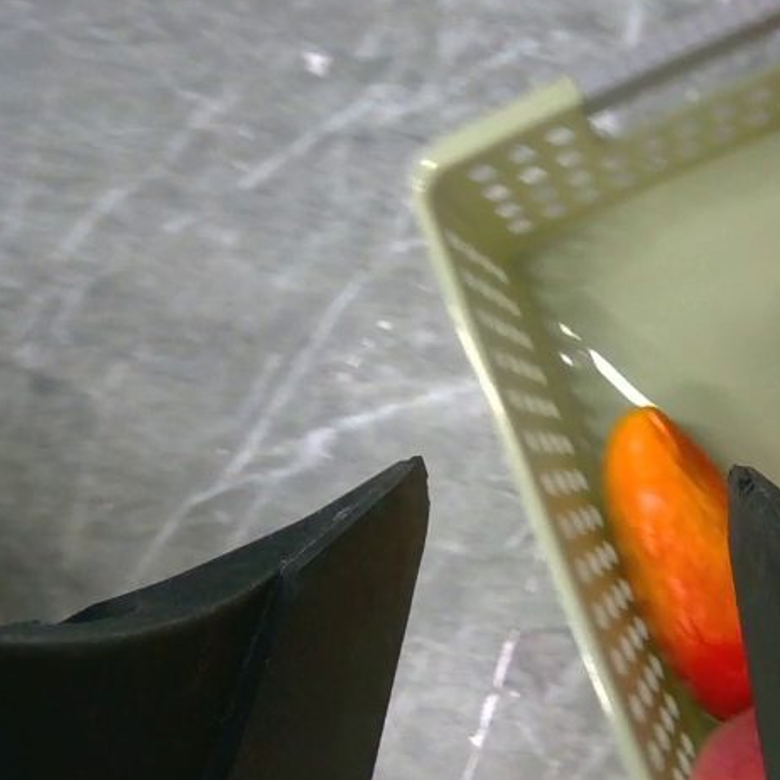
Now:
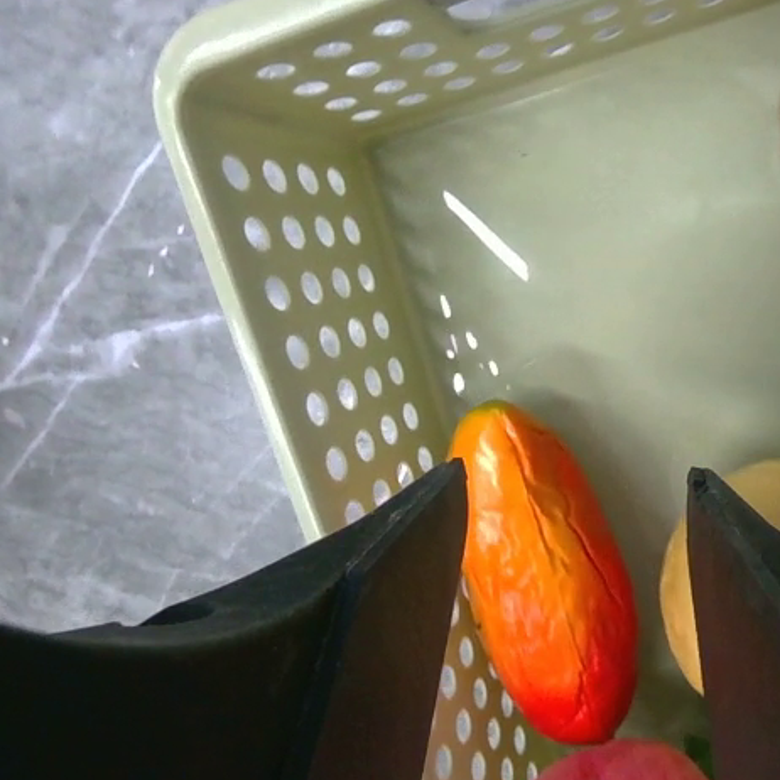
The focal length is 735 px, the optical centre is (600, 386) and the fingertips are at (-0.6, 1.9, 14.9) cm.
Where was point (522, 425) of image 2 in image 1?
[666, 419]
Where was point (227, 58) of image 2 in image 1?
[457, 159]
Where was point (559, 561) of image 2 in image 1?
[711, 519]
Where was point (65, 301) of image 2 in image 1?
[275, 412]
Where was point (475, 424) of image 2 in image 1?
[627, 423]
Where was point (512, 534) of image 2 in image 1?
[669, 500]
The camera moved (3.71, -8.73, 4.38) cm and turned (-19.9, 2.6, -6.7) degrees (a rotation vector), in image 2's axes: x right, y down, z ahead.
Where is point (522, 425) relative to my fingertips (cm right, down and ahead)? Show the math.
Same point in image 1: (666, 419)
Lens distortion: small
Without the rotation = (666, 419) rotated by (19.9, -2.6, 6.7) degrees = (645, 164)
Parallax in y = 164 − 425 = -261 px
Pixels from centre = 164 − 386 = -222 px
Depth = (focal length × move down − pixels from centre × move ahead) / parallax = (735 × (-8.73) − (-222) × 4.38) / (-261) = (-6416.55 − (-972.36)) / (-261) = -5444.19 / (-261) = 20.9 cm
Right of the camera = (x − centre x) × depth / focal length = (522 − 600) × 20.9 / 735 = -2.2 cm
Down from the camera = (y − centre y) × depth / focal length = (425 − 386) × 20.9 / 735 = 1.1 cm
From the fingertips = (right, down, depth) − fingertips = (-2.2, 1.1, 20.9) − (-0.6, 1.9, 14.9) = (-1.6, -0.8, 6.0) cm
If I closed now, would that point be between the fingertips? no
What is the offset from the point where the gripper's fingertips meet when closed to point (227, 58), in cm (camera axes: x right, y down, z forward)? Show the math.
Same point in image 1: (457, 159)
Lens distortion: small
Without the rotation = (457, 159) rotated by (19.9, -2.6, 6.7) degrees = (440, -196)
Parallax in y = -196 − 58 = -254 px
Pixels from centre = -196 − 386 = -582 px
Depth = (focal length × move down − pixels from centre × move ahead) / parallax = (735 × (-8.73) − (-582) × 4.38) / (-254) = (-6416.55 − (-2549.16)) / (-254) = -3867.39 / (-254) = 15.2 cm
Right of the camera = (x − centre x) × depth / focal length = (227 − 600) × 15.2 / 735 = -7.7 cm
Down from the camera = (y − centre y) × depth / focal length = (58 − 386) × 15.2 / 735 = -6.8 cm
From the fingertips = (right, down, depth) − fingertips = (-7.7, -6.8, 15.2) − (-0.6, 1.9, 14.9) = (-7.1, -8.7, 0.3) cm
If I closed now, would that point be between the fingertips? no
